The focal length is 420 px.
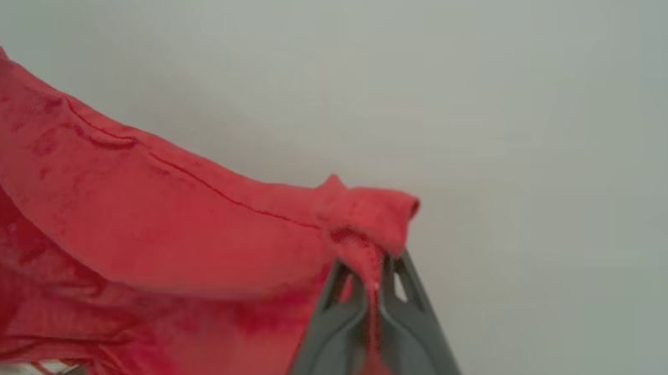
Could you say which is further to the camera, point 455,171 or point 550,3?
point 455,171

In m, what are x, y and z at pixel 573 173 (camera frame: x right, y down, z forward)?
(0.151, -0.010, 0.250)

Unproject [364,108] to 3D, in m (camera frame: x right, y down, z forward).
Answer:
(0.021, -0.054, 0.288)

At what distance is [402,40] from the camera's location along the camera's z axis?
0.26 meters

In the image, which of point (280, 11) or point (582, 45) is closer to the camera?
point (582, 45)

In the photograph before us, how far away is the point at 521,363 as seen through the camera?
13.22 inches

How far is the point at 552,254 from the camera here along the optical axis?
0.28 m

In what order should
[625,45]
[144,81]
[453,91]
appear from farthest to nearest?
[144,81], [453,91], [625,45]

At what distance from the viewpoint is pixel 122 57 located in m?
0.36

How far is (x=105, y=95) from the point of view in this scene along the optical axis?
0.39 metres

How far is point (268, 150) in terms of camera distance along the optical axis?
13.32 inches

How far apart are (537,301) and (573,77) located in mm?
168

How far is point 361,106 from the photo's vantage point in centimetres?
28.9

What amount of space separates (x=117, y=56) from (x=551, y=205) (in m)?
0.35

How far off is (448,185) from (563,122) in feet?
0.27

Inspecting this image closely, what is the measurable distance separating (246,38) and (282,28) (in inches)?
1.18

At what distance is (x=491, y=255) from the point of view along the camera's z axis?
0.984ft

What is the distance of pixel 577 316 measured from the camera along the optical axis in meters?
0.29

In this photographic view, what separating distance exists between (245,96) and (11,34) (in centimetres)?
25.1

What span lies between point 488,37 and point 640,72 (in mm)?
84

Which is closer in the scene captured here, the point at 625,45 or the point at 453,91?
the point at 625,45

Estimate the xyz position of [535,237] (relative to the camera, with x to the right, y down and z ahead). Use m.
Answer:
(0.141, 0.034, 0.279)

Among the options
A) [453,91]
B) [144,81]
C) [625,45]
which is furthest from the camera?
[144,81]
